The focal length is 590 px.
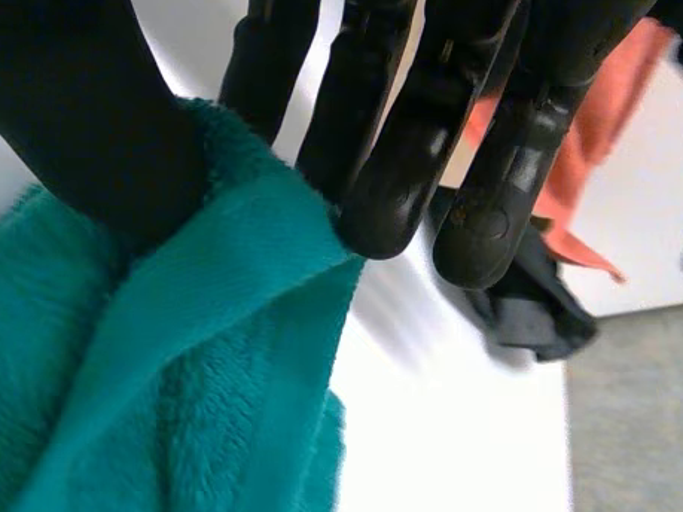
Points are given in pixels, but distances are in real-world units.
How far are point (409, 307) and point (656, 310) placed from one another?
61.1 cm

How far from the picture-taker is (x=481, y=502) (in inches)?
17.80

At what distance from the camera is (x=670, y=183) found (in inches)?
30.13

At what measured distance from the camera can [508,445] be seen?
1.776ft

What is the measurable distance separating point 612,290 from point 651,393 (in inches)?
5.91

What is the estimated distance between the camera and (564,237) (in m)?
0.65

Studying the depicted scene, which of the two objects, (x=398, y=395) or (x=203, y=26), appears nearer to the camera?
(x=203, y=26)

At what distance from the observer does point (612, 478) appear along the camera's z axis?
2.402 ft

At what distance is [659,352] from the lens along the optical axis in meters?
0.83

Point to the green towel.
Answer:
[107,472]

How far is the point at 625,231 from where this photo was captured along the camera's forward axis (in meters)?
0.81

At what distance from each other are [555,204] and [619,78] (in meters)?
0.14

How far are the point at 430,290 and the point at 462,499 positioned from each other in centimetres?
15.2

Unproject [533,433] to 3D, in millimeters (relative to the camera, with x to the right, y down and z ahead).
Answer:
(203, 189, 633)

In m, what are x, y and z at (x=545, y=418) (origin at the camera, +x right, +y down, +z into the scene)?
(0.237, 0.190, 0.697)

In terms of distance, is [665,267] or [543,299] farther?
[665,267]

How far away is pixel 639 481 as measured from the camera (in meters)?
0.72

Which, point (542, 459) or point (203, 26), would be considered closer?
point (203, 26)
